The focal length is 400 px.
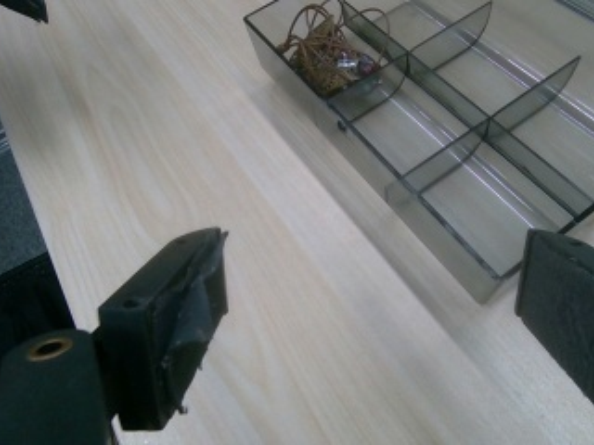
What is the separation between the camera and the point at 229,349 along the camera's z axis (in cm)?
18.2

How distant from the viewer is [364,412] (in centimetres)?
15.9

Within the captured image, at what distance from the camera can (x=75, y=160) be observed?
0.253m

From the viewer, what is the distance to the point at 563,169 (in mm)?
186

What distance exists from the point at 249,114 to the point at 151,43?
107 millimetres

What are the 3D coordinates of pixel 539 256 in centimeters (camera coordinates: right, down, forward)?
(5.4, 0.8, 8.4)

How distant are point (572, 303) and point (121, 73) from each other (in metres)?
0.293

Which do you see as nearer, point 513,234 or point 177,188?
point 513,234

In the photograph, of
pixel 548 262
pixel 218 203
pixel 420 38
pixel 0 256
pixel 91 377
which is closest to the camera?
pixel 91 377

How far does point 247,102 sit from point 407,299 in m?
0.150

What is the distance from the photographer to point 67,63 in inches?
11.73

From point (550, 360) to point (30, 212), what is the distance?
3.973 ft

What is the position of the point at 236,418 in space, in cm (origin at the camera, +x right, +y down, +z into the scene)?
(-2.4, 8.1, 16.9)

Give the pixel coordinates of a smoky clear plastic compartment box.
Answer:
[489,130]

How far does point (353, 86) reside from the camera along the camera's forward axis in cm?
20.3

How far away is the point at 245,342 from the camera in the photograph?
0.597 feet

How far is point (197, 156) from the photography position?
236mm

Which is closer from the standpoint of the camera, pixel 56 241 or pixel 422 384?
pixel 422 384
